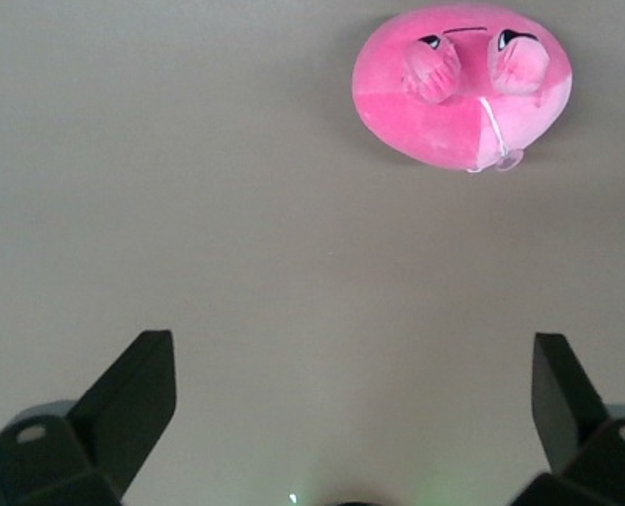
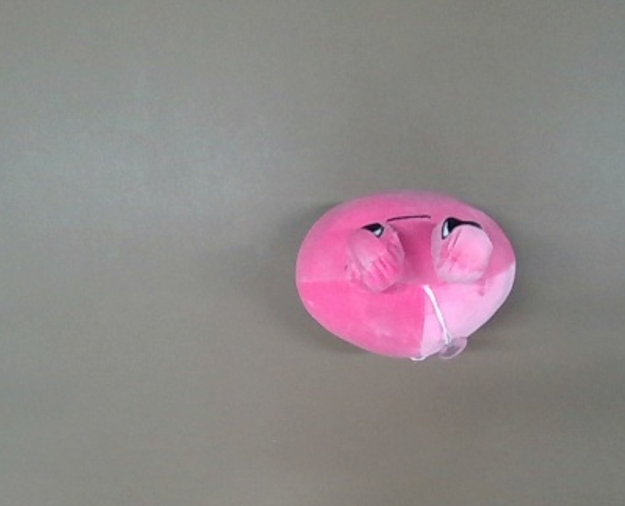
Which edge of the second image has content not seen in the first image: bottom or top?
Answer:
Top.
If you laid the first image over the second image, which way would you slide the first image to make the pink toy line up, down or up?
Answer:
Down.
